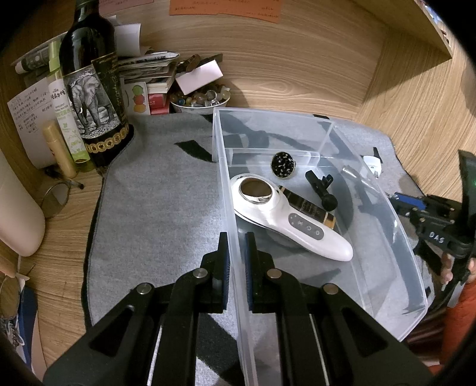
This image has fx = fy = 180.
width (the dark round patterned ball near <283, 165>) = 3.2 centimeters
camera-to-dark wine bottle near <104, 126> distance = 15.6 centimeters
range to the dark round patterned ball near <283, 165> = 22.4 centimeters
